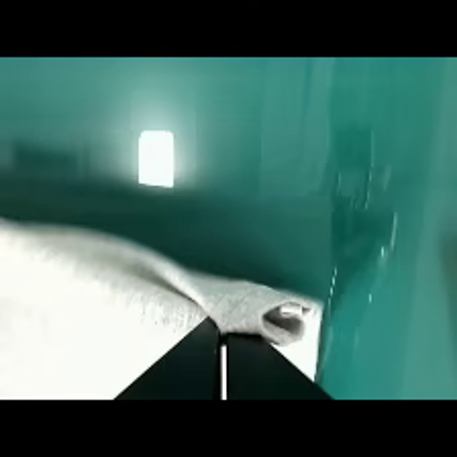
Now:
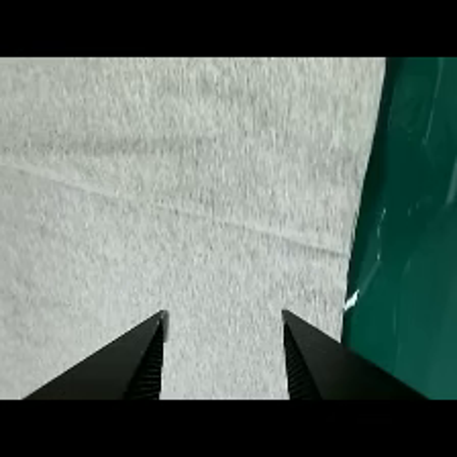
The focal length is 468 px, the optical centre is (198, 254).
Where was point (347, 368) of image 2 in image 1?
on the gripper
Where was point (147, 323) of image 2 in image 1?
on the gripper
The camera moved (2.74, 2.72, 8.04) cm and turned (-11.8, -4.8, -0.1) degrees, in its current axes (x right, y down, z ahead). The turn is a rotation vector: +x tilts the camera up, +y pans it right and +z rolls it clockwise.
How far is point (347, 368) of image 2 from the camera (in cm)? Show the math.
Match in image 1: it moves with the camera, so can't triangulate
Depth by eye ≈ 11.7 cm
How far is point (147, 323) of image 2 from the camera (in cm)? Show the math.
Match in image 1: it moves with the camera, so can't triangulate
Depth by eye ≈ 15.4 cm
